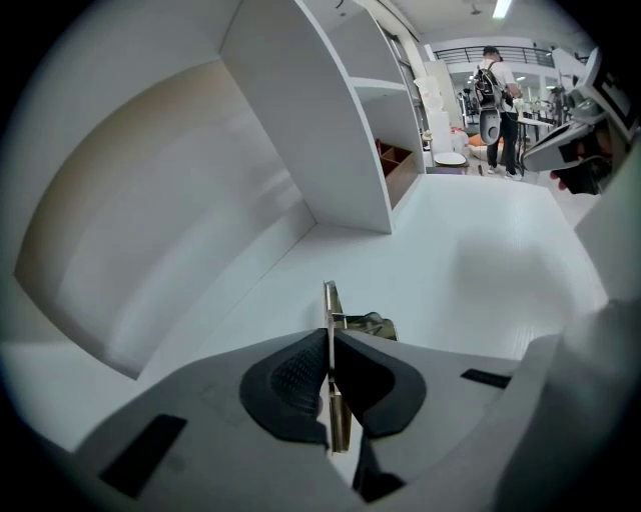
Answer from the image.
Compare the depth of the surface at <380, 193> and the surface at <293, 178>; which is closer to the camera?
the surface at <380, 193>
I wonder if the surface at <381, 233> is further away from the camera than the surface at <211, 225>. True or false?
false
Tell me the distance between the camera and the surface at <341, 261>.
0.275 meters
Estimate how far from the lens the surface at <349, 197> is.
0.271 meters
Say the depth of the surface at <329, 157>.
0.228 meters
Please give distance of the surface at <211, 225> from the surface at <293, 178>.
0.236 meters
